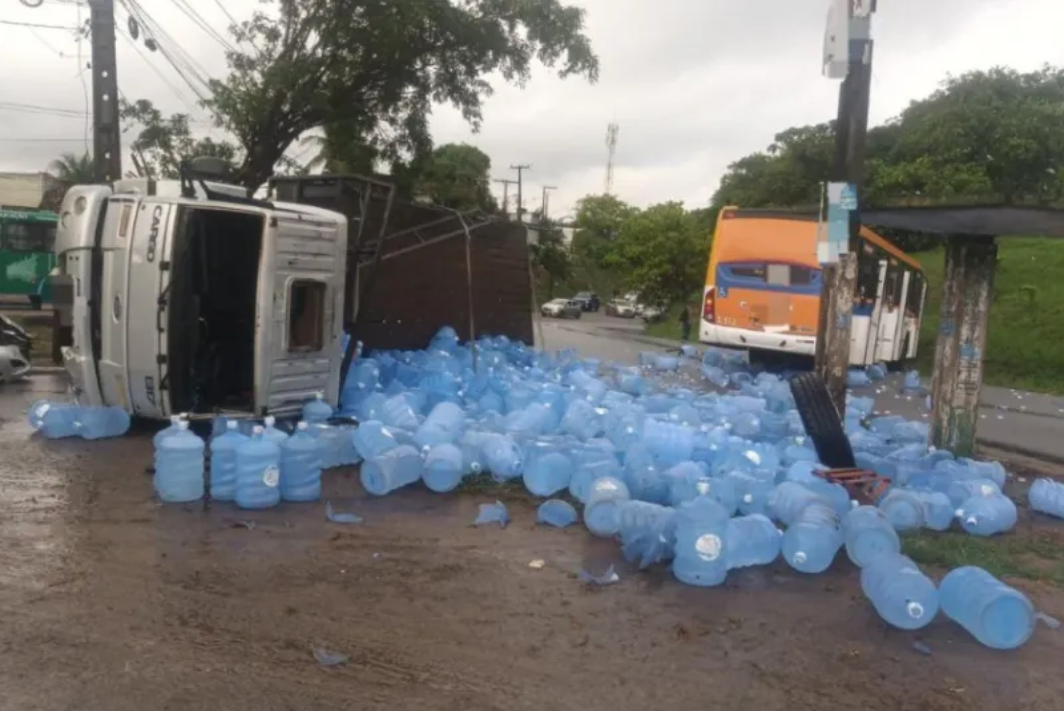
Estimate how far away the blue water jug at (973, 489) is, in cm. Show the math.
Opposite edges: (948, 496), (995, 482)
Physical size ≈ 34.8 cm
Size in the image = sqrt((995 - 948)^2 + (496 - 482)^2) = 49 px
Focal length ≈ 930 px
Distance from the camera = focal length * physical size / size in the image = 930 * 34.8 / 49 = 660.5 cm
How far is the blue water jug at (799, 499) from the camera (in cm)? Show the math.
Opposite edges: (771, 515), (819, 494)
Physical size ≈ 33.5 cm
Size in the image = sqrt((819 - 771)^2 + (515 - 494)^2) = 52 px
Distance from the camera = focal length * physical size / size in the image = 930 * 33.5 / 52 = 599.1 cm
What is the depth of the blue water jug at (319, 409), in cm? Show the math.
Opposite edges: (302, 409), (333, 409)
Physical size ≈ 27.9 cm
Size in the image = 333 - 302 = 31 px
Distance from the camera = focal length * physical size / size in the image = 930 * 27.9 / 31 = 837.0 cm
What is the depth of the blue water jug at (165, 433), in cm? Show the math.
Opposite edges: (181, 416), (153, 447)
Physical size ≈ 29.1 cm
Size in the image = sqrt((181 - 153)^2 + (447 - 416)^2) = 42 px
Distance from the camera = focal length * physical size / size in the image = 930 * 29.1 / 42 = 644.4 cm
